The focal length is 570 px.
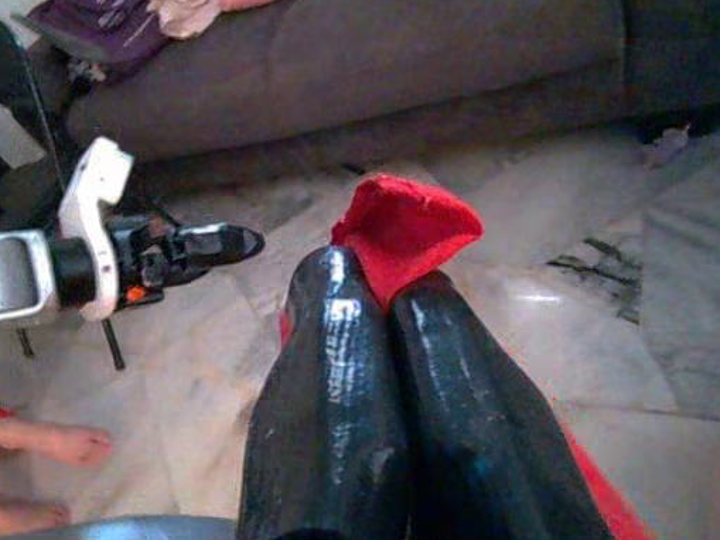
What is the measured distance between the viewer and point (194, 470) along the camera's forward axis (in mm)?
1096

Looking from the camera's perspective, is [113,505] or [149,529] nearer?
[149,529]

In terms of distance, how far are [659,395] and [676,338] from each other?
0.327 feet

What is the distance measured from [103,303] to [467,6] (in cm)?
89.7

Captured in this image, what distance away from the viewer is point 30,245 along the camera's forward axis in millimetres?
339

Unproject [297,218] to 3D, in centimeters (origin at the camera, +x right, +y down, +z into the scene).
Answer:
(-16.3, -13.4, 148.2)

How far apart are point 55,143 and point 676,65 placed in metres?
1.253

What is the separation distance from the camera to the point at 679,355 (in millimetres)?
888

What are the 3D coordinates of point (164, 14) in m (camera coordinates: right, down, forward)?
(-0.480, -0.627, 1.384)

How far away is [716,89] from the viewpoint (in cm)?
103.6

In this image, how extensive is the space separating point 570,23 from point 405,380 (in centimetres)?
107.6

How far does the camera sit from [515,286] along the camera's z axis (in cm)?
107.5

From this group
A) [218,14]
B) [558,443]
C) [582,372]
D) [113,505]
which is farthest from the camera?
[218,14]

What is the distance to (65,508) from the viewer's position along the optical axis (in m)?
1.173

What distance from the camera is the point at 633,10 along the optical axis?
96.9 cm

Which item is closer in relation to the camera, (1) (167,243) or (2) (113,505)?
(1) (167,243)

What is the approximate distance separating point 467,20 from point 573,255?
0.464m

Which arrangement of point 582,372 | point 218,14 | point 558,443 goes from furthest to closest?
point 218,14
point 582,372
point 558,443

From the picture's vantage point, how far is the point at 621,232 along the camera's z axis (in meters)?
1.056

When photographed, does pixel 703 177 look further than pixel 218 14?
No

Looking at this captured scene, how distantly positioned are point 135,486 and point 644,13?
4.178 ft

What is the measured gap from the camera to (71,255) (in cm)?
35.9

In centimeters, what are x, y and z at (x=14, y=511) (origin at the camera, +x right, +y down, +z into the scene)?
(-73.3, 51.3, 115.9)
